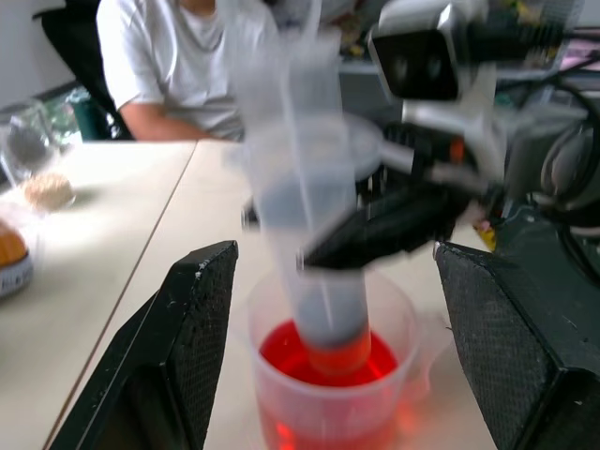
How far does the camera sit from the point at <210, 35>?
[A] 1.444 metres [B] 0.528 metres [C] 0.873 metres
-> [C] 0.873 metres
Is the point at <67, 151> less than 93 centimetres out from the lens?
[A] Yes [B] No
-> [A] Yes
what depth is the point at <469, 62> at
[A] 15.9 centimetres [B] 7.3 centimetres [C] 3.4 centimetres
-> [A] 15.9 centimetres
